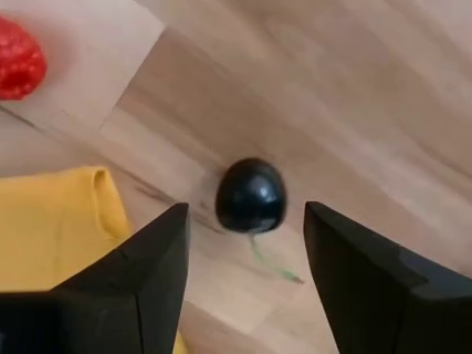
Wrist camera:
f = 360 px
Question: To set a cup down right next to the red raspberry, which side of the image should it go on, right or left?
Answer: left

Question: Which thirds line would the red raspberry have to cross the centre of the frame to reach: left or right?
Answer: right

